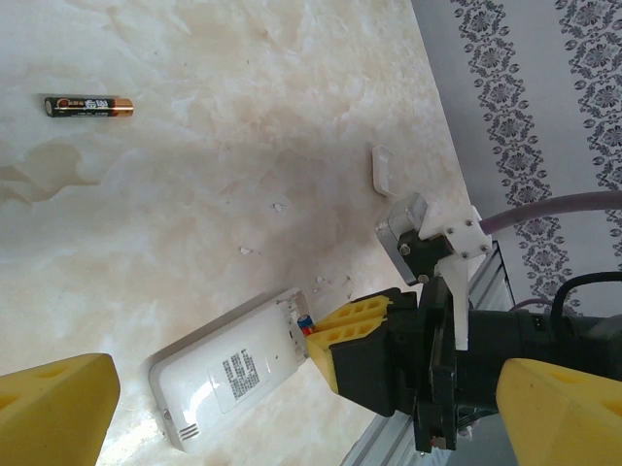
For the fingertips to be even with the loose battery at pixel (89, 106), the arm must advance 0.14 m.
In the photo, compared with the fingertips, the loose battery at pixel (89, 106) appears higher.
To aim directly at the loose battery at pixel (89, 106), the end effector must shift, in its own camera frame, up.
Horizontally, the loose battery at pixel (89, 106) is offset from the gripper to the left.
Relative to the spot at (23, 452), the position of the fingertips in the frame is higher.
